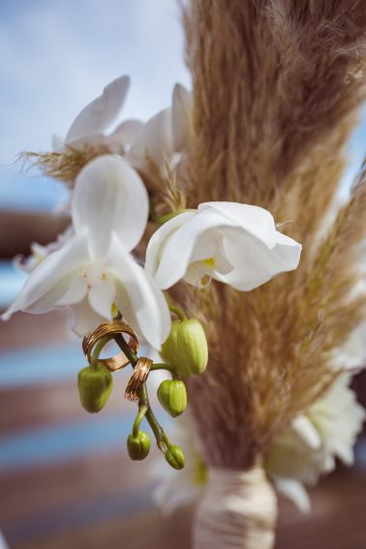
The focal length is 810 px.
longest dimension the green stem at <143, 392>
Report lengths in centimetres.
About 5.5cm.

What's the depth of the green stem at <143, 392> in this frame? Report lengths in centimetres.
About 30.7cm.

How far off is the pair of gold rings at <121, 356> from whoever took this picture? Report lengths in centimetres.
Approximately 31.6cm.

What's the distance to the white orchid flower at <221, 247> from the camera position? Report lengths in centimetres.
Its depth is about 31.8cm.

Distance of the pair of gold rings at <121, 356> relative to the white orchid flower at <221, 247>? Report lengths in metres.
Close to 0.058m.

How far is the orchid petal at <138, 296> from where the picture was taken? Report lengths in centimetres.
Roughly 27.9cm from the viewpoint.

